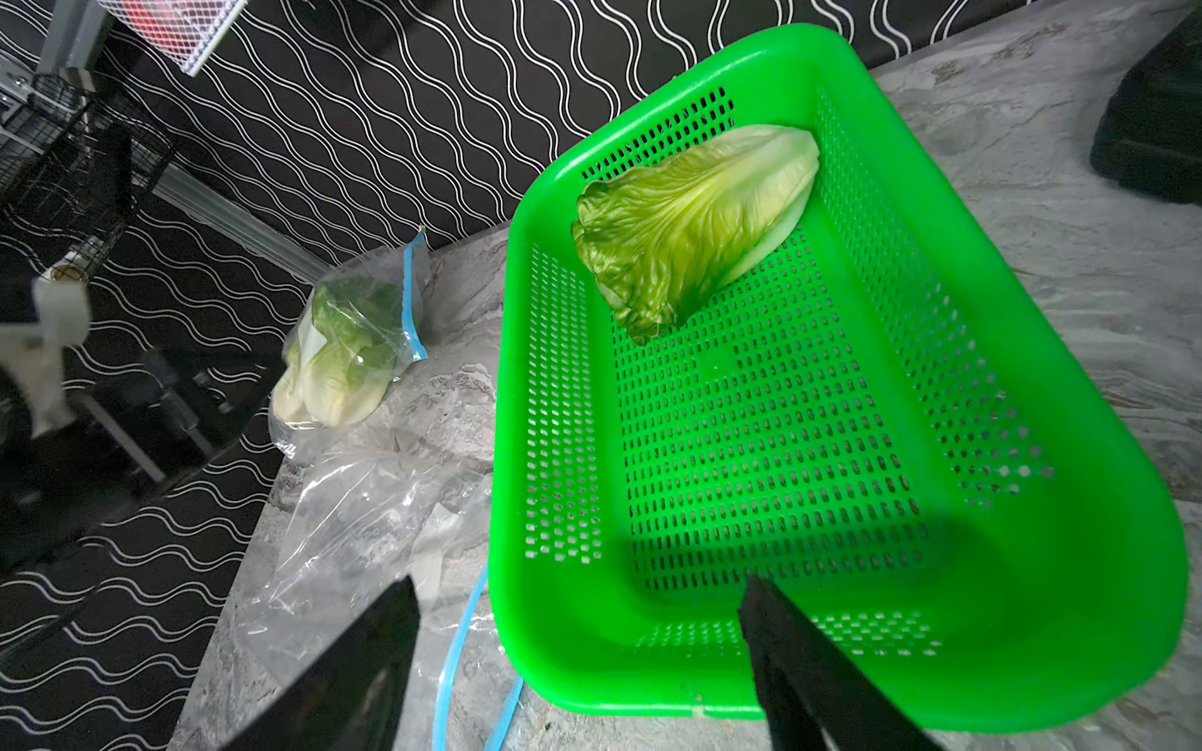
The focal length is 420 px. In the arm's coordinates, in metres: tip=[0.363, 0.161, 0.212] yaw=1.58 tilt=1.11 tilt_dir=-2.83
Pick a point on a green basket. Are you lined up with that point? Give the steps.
Green basket: pixel (866, 439)
Where the gripper would land if lowered straight down: (760, 635)
Offset right in the image ≈ 0.077 m
Offset up in the image ≈ 0.089 m
Image right, in the arm's axes = (cos(yaw), sin(yaw)) = (cos(1.58), sin(1.58)) = (-0.009, 1.000)
Image up, in the arm's axes = (-sin(yaw), cos(yaw)) = (-1.000, -0.009)
Move = offset right · image right + offset up · image up = 0.077 · (-0.009, 1.000) + 0.089 · (-1.000, -0.009) = (-0.090, 0.076) m
New position = tip + move = (0.363, 0.161) + (-0.090, 0.076) = (0.273, 0.237) m
Distance to move = √((-0.090)² + 0.076²) = 0.118 m
Lined up (within 0.02 m)? 0.118 ≥ 0.02, so no
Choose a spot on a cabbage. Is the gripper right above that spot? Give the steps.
Cabbage: pixel (682, 223)
Where the gripper would land if lowered straight down: (760, 635)
Offset right in the image ≈ 0.015 m (measured parallel to the ground, though from here the point appears left of the landing spot)
Offset up in the image ≈ 0.205 m
Image right, in the arm's axes = (cos(yaw), sin(yaw)) = (cos(1.58), sin(1.58)) = (-0.009, 1.000)
Image up, in the arm's axes = (-sin(yaw), cos(yaw)) = (-1.000, -0.009)
Move = offset right · image right + offset up · image up = 0.015 · (-0.009, 1.000) + 0.205 · (-1.000, -0.009) = (-0.205, 0.013) m
New position = tip + move = (0.363, 0.161) + (-0.205, 0.013) = (0.158, 0.174) m
Distance to move = √((-0.205)² + 0.013²) = 0.205 m
Lined up (within 0.02 m)? 0.205 ≥ 0.02, so no
